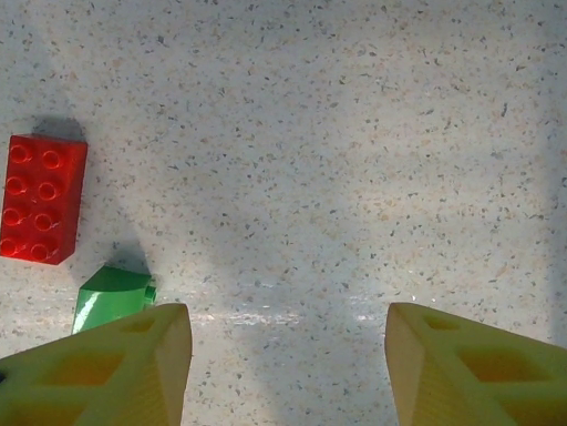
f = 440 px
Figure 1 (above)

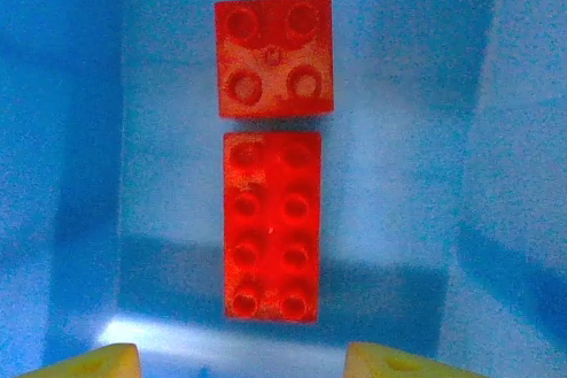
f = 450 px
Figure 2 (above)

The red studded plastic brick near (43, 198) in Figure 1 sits 0.213 meters from the camera.
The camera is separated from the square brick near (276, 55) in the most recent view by 0.119 meters.
